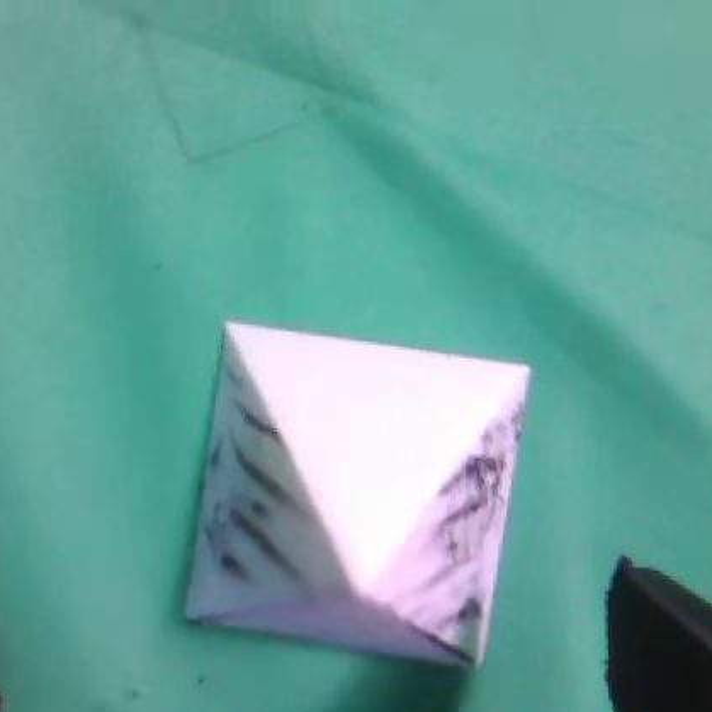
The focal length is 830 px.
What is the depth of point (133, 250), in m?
0.178
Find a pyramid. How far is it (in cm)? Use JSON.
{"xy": [361, 459], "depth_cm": 15.3}
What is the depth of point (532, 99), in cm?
17.1
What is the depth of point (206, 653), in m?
0.181
